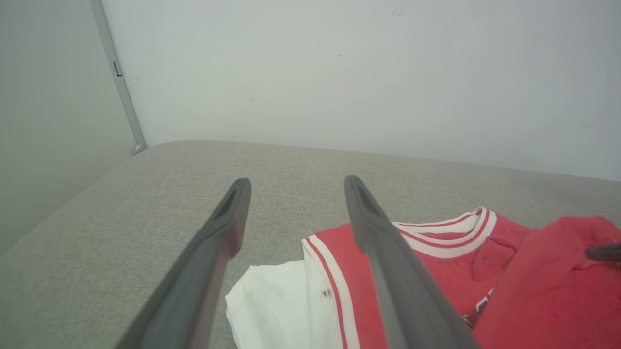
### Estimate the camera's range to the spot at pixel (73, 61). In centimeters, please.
47.3cm.

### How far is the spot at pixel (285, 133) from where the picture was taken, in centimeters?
64.5cm.

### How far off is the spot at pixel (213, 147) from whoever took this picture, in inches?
18.2in.

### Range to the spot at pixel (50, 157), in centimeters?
45.0cm.

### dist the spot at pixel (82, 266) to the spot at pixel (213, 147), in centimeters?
27.7cm.

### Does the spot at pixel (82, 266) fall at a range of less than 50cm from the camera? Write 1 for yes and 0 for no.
1

